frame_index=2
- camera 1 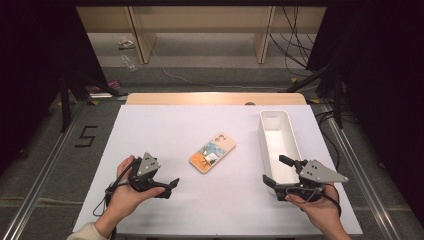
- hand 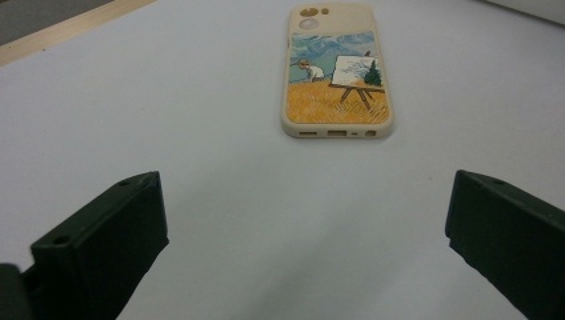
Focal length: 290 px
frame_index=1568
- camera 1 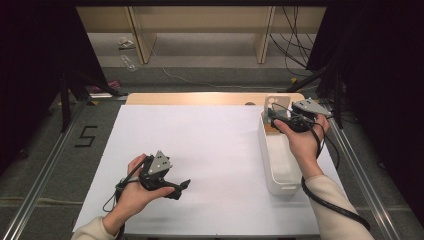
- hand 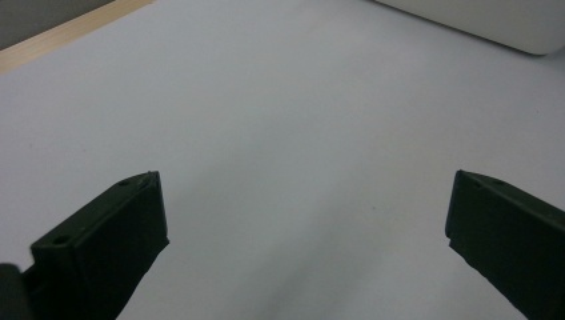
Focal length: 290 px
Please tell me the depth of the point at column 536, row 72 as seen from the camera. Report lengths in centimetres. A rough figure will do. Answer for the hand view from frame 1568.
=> 25 cm.
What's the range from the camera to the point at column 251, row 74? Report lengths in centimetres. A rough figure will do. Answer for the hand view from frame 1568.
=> 27 cm.
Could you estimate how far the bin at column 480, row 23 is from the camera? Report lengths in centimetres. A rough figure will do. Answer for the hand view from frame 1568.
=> 26 cm.
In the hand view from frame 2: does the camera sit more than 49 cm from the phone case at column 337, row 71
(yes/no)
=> No.
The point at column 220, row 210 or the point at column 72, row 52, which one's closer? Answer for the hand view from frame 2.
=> The point at column 220, row 210.
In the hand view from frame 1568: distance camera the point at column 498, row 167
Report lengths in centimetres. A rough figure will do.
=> 20 cm.
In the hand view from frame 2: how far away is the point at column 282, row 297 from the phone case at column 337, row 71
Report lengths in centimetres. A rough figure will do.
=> 17 cm.
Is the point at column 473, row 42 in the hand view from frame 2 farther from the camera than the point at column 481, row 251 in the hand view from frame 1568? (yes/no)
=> Yes.
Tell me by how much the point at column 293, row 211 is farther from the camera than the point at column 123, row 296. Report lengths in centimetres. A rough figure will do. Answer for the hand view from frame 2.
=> 11 cm.
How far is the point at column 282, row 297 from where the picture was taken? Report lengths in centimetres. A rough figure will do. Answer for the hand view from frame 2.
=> 15 cm.
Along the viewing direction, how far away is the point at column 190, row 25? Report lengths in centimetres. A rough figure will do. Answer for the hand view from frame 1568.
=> 32 cm.
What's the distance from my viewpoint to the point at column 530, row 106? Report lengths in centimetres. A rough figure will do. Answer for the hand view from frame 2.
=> 22 cm.
